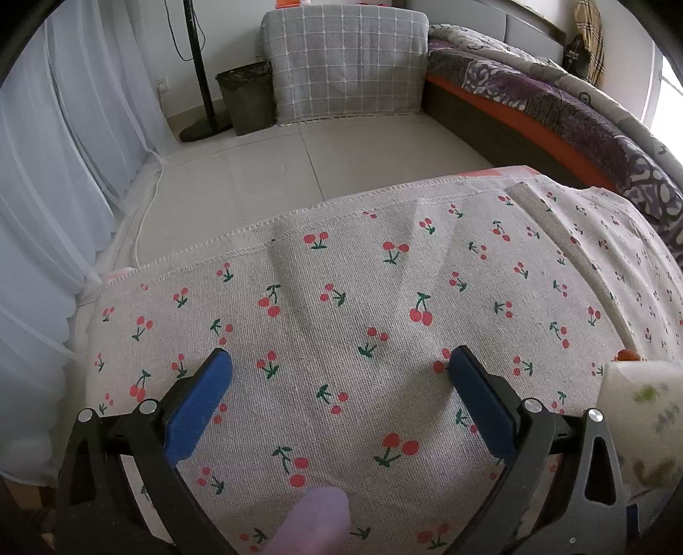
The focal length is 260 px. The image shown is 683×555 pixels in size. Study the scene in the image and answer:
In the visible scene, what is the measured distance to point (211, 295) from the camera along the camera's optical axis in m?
0.131

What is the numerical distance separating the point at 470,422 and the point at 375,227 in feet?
0.379

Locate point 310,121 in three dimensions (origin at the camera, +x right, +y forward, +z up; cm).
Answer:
(-12.4, 93.2, 64.5)

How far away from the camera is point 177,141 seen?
0.924m

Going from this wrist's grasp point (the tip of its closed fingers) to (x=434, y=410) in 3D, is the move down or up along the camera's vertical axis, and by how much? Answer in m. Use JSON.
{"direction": "down", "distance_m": 0.019}

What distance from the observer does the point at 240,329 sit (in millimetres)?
119

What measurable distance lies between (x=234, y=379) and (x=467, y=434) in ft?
0.338

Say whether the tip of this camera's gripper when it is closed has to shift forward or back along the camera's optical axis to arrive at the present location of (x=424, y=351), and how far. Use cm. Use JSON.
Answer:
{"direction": "back", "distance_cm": 2.0}

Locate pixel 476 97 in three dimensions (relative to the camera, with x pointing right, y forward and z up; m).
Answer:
(0.445, 0.628, 0.602)

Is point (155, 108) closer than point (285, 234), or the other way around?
point (285, 234)

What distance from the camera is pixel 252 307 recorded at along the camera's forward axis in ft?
0.416

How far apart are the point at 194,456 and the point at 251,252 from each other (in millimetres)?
114

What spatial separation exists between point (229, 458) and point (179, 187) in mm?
867

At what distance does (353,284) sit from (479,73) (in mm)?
910

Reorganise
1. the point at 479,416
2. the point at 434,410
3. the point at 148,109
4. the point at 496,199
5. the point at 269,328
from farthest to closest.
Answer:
the point at 148,109
the point at 496,199
the point at 269,328
the point at 434,410
the point at 479,416

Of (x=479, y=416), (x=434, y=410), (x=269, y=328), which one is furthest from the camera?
(x=269, y=328)

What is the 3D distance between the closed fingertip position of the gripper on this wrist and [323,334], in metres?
0.019

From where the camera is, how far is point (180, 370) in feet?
0.348

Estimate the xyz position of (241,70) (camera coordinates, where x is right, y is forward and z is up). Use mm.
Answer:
(-378, 707, 793)

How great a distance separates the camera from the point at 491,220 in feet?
0.522

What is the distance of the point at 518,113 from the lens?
19.46 inches

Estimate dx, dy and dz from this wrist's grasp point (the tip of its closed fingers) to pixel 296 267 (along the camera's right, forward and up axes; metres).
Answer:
(-0.023, 0.007, 0.042)

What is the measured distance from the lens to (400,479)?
7.9 centimetres

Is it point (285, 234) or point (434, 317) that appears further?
point (285, 234)

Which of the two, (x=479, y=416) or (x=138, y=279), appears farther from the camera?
(x=138, y=279)

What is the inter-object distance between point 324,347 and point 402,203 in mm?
105

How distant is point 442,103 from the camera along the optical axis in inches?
32.94
